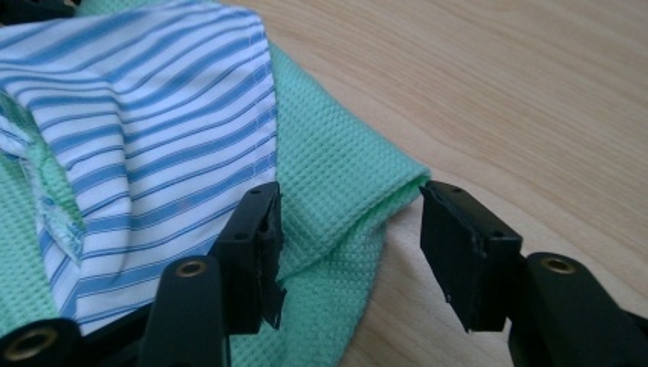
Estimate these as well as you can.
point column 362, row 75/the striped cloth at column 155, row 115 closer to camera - The striped cloth at column 155, row 115
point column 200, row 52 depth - 5 in
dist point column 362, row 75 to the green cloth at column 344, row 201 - 3 in
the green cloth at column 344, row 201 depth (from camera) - 4 in
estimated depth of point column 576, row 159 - 5 in
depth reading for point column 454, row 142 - 5 in
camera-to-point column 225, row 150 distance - 4 in
